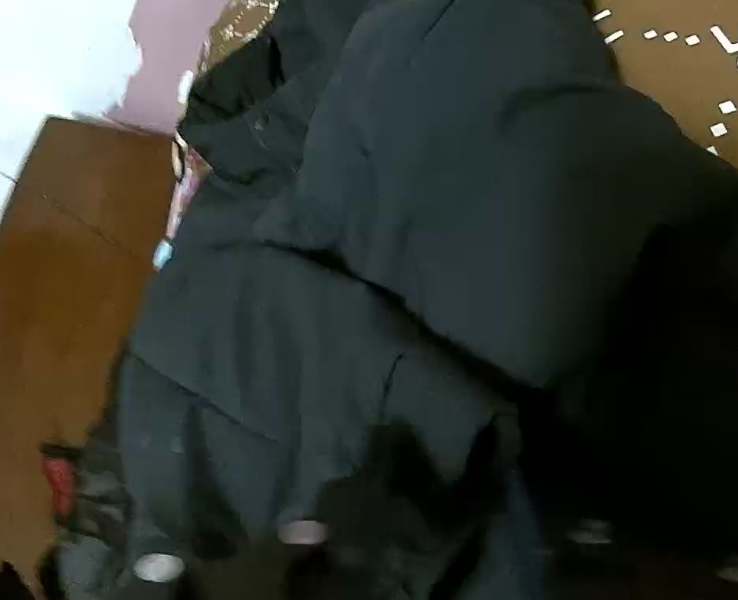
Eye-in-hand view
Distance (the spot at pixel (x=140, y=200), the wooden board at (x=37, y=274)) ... 37 centimetres
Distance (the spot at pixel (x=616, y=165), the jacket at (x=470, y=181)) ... 4 centimetres
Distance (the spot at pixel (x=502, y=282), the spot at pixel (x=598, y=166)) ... 4 centimetres
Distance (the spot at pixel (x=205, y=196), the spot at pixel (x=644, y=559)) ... 47 centimetres
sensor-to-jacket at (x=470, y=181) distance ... 13 centimetres
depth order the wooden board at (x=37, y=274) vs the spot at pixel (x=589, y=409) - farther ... The wooden board at (x=37, y=274)
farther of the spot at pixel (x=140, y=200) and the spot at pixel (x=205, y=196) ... The spot at pixel (x=140, y=200)
